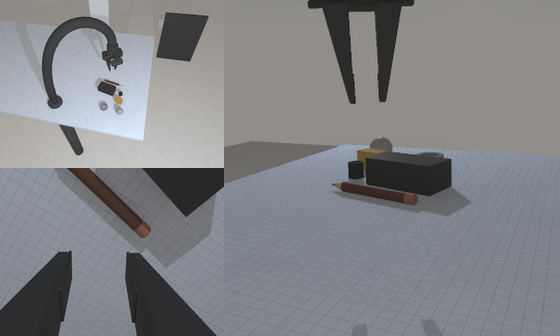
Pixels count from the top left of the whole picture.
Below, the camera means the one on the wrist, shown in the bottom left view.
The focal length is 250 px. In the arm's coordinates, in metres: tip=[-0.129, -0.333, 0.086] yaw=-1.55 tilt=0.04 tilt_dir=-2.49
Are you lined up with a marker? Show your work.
Marker: pixel (98, 187)
Spot straight below the gripper: (97, 199)
Error right in the picture ≈ 0.000 m
Error up in the picture ≈ 0.015 m
Picture right, in the arm's axes = (cos(yaw), sin(yaw)) = (cos(-1.55), sin(-1.55)) = (0.021, -1.000)
Picture up, in the arm's axes = (-sin(yaw), cos(yaw)) = (1.000, 0.021)
Move = error right * picture right + error up * picture up = 0.000 * (0.021, -1.000) + 0.015 * (1.000, 0.021) = (0.015, 0.000) m
New position = tip + move = (-0.129, -0.333) + (0.015, 0.000) = (-0.114, -0.333) m
Length of the move = sqrt(0.015^2 + 0.000^2) = 0.015 m
Lined up (within 0.02 m)? 0.015 < 0.02, so yes
